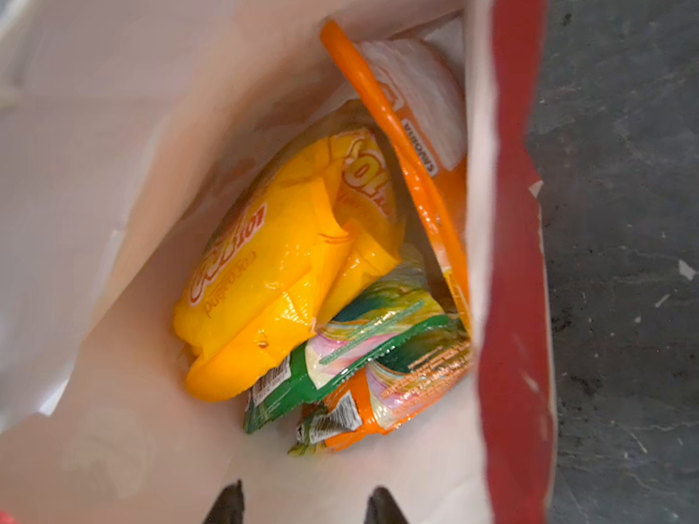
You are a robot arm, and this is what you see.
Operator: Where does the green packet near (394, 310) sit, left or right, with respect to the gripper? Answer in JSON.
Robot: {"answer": "right"}
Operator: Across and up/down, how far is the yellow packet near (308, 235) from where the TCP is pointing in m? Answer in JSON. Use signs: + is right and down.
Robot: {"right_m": 0.003, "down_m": -0.023}
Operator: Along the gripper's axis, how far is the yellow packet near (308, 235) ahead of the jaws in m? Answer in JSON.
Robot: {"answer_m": 0.093}
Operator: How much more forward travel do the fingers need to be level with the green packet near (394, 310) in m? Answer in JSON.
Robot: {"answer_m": 0.094}
